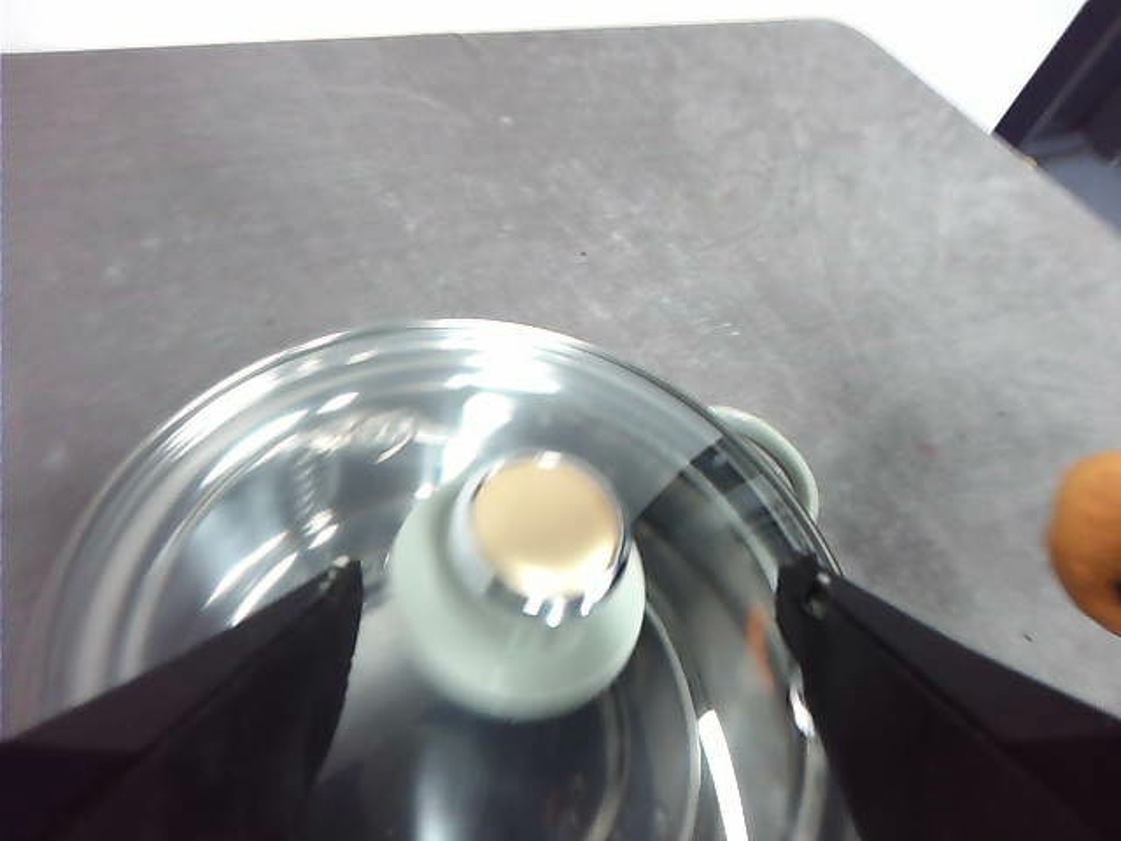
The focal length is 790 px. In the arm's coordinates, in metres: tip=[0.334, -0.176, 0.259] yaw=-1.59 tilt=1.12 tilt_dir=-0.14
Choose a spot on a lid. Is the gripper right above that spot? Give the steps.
Lid: pixel (349, 528)
Spot straight below the gripper: below the image
Error right in the image ≈ -0.051 m
Error up in the image ≈ 0.113 m
Image right, in the arm's axes = (cos(yaw), sin(yaw)) = (cos(-1.59), sin(-1.59)) = (-0.019, -1.000)
Image up, in the arm's axes = (-sin(yaw), cos(yaw)) = (1.000, -0.019)
Move = error right * image right + error up * image up = -0.051 * (-0.019, -1.000) + 0.113 * (1.000, -0.019) = (0.114, 0.049) m
Goal = tip + move = (0.334, -0.176) + (0.114, 0.049) = (0.448, -0.127) m
Distance to move = sqrt(0.114^2 + 0.049^2) = 0.124 m
Lined up (within 0.02 m)? 0.124 >= 0.02, so no
